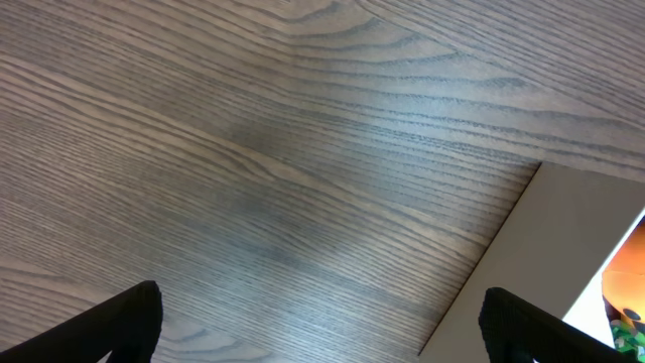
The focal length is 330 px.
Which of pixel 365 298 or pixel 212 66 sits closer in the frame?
pixel 212 66

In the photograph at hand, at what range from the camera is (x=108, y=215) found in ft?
0.871

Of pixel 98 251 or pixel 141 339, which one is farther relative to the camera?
pixel 98 251

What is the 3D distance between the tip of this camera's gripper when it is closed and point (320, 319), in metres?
0.200

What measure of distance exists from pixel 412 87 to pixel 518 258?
141 millimetres

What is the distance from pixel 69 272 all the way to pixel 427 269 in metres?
0.302

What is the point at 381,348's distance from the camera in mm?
281

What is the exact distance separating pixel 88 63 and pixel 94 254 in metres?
0.154

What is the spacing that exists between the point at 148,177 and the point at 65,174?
0.226ft

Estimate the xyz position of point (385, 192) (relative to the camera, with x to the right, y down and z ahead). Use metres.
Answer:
(0.048, 0.007, 0.255)

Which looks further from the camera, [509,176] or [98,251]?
[98,251]

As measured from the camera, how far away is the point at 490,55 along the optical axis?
235 mm

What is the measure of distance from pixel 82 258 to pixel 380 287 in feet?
0.826

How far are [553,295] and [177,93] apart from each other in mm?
280

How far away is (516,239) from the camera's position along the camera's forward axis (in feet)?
0.771

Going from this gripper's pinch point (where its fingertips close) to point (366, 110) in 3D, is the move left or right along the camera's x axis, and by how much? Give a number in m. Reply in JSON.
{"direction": "right", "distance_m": 0.033}

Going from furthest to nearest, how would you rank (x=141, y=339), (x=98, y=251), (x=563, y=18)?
(x=98, y=251)
(x=563, y=18)
(x=141, y=339)

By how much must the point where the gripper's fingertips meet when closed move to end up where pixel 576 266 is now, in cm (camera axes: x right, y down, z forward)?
(14.0, 1.2, 8.3)

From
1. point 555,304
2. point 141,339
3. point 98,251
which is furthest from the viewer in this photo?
point 98,251

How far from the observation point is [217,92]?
24.5cm

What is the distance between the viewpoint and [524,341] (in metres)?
0.076

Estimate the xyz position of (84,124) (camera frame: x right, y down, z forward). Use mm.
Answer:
(-186, -45, 252)

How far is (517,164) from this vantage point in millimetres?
249

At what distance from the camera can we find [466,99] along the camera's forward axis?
0.790 feet

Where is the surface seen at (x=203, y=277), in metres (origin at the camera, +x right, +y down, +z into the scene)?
(-0.101, 0.080, 0.273)

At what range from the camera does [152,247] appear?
0.884 ft

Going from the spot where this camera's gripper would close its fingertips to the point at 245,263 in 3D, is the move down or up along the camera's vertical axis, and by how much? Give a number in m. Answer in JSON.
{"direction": "down", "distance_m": 0.033}
